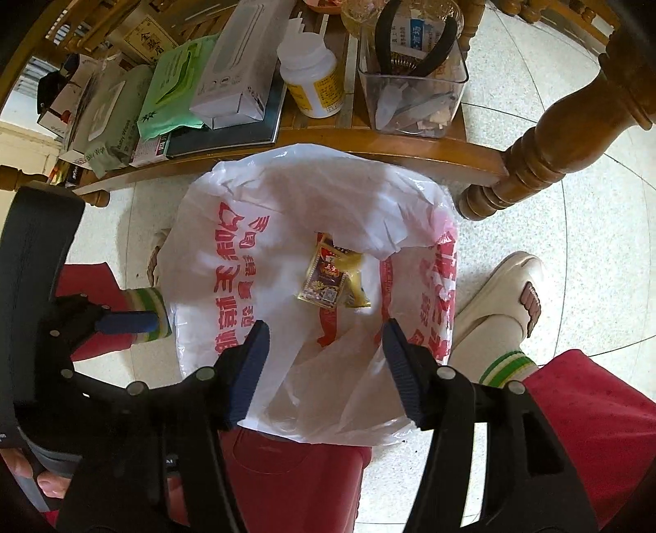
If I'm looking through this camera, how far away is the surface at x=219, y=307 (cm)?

23.7 cm

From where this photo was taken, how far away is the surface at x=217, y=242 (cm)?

22.8 cm

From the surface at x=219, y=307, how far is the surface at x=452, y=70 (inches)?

12.0 in

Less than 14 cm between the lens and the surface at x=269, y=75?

no

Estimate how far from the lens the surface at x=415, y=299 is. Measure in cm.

22.8 cm

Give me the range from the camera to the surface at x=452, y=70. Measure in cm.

13.8 cm

